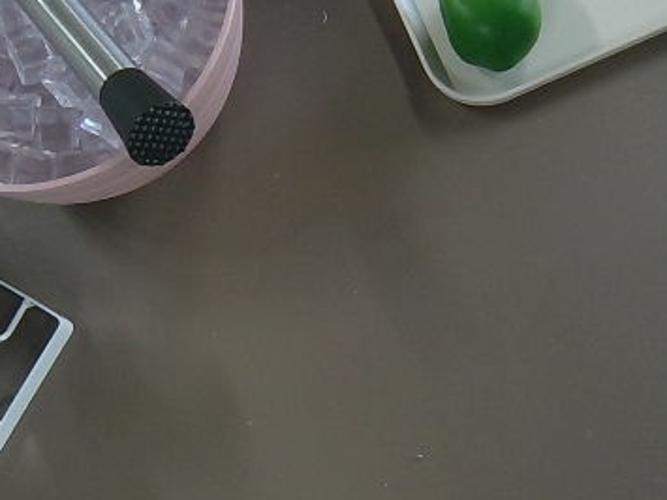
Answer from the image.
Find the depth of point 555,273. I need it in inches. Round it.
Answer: Maybe 18 in.
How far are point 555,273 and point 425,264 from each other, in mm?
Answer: Around 66 mm, point to point.
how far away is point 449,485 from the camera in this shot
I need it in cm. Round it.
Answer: 43 cm or so.
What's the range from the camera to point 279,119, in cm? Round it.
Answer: 50 cm from the camera.
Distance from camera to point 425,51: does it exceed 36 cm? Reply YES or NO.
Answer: YES
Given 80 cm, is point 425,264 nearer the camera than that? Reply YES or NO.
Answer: YES
